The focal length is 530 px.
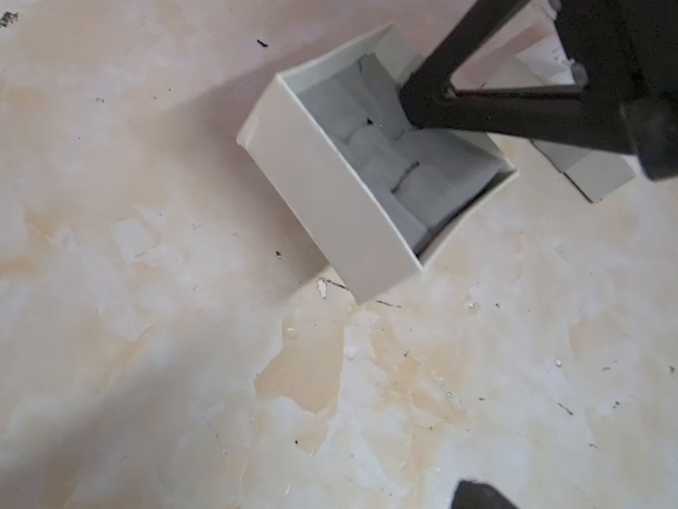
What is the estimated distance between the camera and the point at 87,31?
0.219 meters

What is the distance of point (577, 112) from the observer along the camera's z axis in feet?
0.580

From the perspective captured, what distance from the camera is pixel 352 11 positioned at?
293 millimetres

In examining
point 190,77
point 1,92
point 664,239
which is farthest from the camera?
point 664,239

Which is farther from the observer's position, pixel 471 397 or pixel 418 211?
pixel 471 397

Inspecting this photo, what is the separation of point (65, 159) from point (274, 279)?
0.314 ft

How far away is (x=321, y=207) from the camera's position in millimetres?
174

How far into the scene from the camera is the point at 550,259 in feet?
0.894

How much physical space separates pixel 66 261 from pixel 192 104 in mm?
90

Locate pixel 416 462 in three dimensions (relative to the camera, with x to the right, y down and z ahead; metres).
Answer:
(0.024, 0.068, 0.206)

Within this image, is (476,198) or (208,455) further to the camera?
(476,198)

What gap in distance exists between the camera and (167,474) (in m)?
0.167

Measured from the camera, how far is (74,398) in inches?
6.36

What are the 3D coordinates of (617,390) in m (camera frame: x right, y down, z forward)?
(0.107, 0.051, 0.256)

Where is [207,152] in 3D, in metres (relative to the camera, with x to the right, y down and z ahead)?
(-0.056, -0.041, 0.220)

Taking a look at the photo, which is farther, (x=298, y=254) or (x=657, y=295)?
(x=657, y=295)

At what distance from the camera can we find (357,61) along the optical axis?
8.23 inches

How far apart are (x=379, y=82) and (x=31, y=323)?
15.4 centimetres

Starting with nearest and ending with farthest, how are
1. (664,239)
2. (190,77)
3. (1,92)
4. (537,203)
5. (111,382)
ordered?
(111,382) → (1,92) → (190,77) → (537,203) → (664,239)

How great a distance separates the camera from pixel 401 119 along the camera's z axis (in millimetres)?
212

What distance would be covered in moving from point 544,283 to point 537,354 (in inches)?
1.30

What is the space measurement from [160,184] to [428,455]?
0.138m

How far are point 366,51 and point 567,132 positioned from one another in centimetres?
7.5
